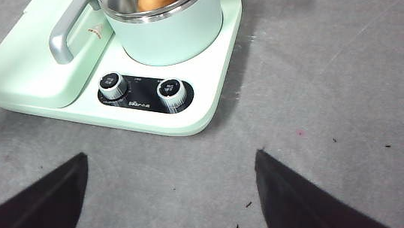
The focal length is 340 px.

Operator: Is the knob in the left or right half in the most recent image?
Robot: left
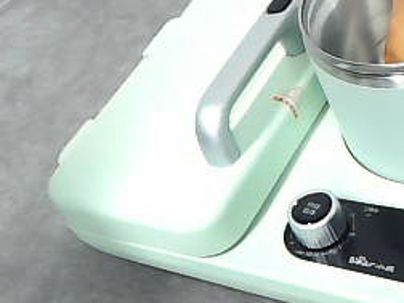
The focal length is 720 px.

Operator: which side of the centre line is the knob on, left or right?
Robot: right
